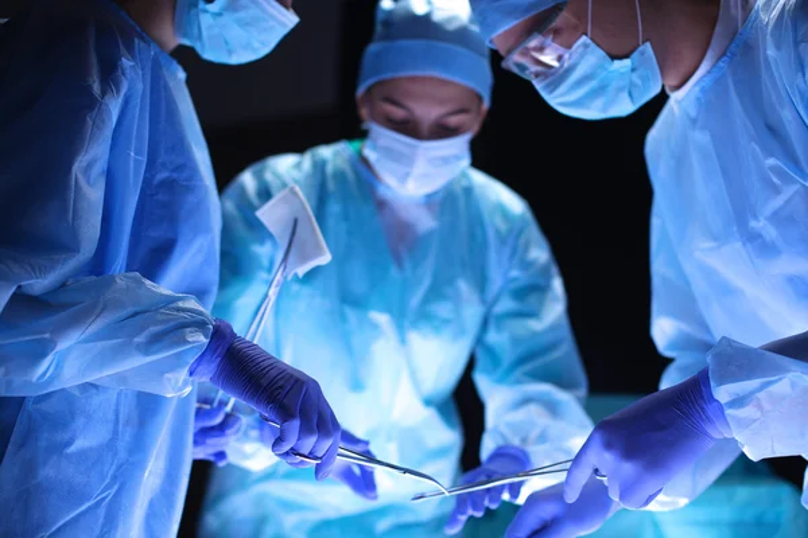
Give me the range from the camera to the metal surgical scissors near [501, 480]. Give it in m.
~1.27 m.
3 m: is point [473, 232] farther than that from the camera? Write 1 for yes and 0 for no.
0
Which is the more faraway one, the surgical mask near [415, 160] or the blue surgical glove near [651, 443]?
The surgical mask.
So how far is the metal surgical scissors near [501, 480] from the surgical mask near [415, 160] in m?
~0.45 m.
